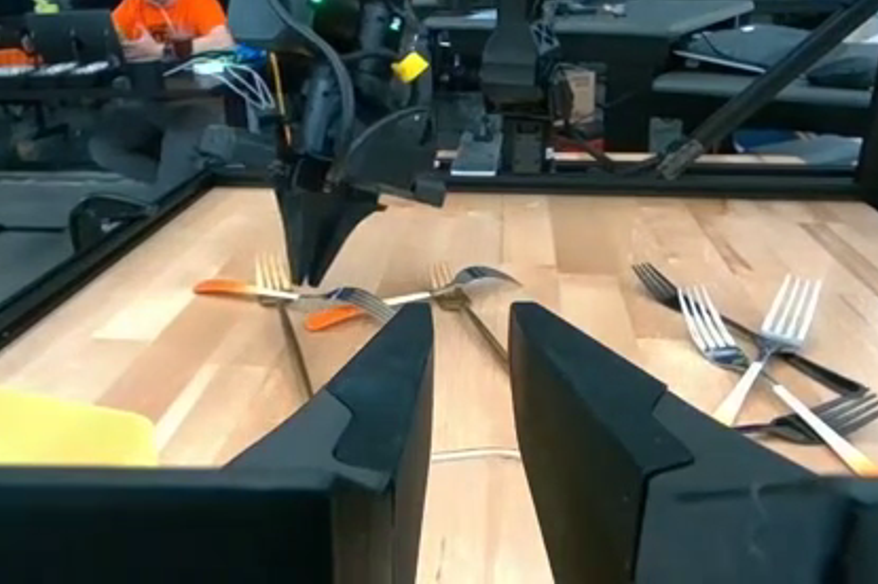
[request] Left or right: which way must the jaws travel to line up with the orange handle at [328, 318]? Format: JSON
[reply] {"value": "left"}
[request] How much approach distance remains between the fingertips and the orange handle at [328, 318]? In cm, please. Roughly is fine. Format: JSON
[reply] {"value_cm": 34}
